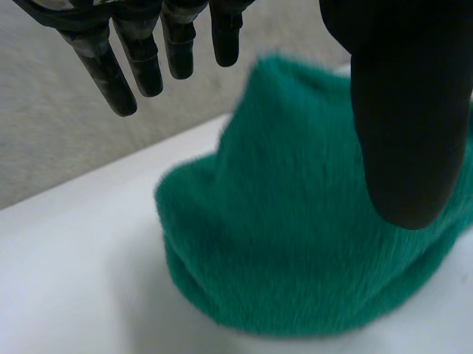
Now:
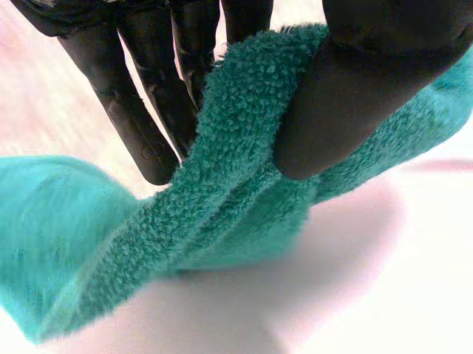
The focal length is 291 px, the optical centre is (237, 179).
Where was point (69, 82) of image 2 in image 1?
out of view
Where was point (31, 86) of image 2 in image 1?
out of view
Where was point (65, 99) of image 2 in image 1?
out of view
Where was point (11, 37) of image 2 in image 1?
out of view
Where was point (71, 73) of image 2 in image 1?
out of view
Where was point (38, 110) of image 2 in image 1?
out of view
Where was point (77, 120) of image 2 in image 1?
out of view
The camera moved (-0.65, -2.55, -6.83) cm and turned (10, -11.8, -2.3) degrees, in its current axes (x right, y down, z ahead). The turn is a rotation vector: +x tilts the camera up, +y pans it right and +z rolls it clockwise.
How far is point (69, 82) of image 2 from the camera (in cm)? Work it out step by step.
Match in image 1: out of view, so can't triangulate
Depth ≈ 57.0 cm
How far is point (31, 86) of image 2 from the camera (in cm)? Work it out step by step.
Match in image 1: out of view, so can't triangulate
Depth ≈ 54.9 cm
